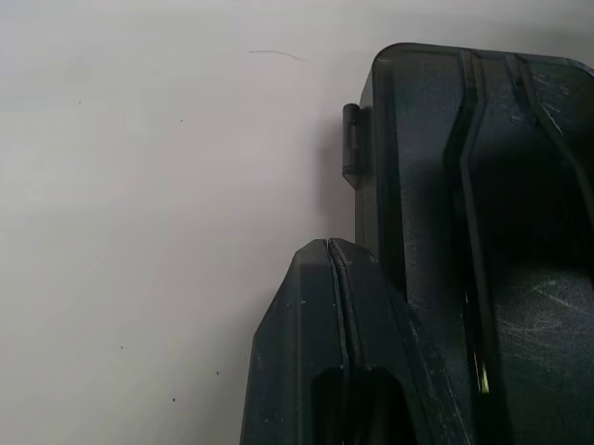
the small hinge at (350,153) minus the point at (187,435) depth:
1 inch
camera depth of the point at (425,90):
4 inches
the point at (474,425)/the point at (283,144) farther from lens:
the point at (283,144)
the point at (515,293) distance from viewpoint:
3 inches
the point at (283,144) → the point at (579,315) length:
3 inches
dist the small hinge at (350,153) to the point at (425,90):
1 inch
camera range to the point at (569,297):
3 inches
